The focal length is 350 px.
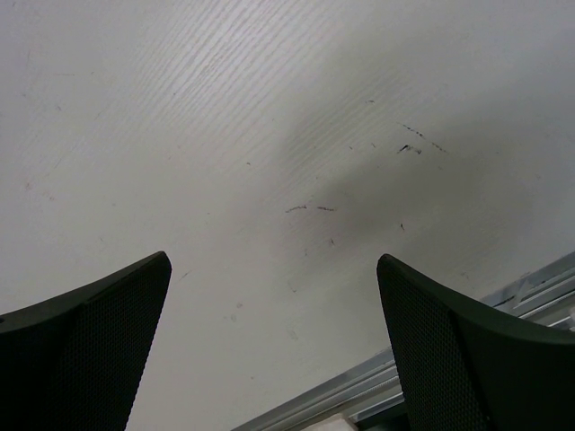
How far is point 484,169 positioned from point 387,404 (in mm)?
221

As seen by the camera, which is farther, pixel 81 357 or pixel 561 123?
pixel 561 123

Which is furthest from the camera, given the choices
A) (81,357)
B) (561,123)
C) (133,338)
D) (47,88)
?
(47,88)

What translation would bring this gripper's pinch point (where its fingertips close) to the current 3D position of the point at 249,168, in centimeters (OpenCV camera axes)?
(-2.2, -5.3, 10.2)

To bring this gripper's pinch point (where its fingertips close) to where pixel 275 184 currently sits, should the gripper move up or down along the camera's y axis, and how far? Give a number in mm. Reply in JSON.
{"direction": "up", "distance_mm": 42}

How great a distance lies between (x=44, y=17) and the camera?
23.7cm

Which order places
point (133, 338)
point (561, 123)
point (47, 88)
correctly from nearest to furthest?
point (133, 338) < point (561, 123) < point (47, 88)

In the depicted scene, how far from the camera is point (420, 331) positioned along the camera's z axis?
10.2cm

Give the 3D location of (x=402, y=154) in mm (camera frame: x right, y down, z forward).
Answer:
(75, -42, 230)

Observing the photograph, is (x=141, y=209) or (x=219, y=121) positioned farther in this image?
(x=141, y=209)

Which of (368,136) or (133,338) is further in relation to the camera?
(368,136)

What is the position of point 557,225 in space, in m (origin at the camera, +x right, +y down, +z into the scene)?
(0.177, 0.004, 0.230)

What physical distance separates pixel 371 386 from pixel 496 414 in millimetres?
267

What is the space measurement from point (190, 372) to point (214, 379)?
24 mm

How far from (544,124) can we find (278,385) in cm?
29.2

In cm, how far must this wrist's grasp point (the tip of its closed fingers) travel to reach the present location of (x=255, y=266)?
13.5

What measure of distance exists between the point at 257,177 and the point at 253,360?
172 mm

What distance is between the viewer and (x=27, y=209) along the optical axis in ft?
0.97

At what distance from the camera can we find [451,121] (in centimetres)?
21.8

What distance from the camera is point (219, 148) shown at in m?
0.25

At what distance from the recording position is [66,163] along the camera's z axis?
0.28 meters

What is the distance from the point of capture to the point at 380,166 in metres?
0.24

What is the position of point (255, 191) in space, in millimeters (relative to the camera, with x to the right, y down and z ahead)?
(-24, -20, 258)

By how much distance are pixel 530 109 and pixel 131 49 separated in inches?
10.08

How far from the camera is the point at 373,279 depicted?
268mm

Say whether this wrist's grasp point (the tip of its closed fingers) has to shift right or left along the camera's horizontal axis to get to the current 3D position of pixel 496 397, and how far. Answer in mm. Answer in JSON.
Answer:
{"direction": "right", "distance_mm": 46}

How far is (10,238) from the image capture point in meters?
0.31
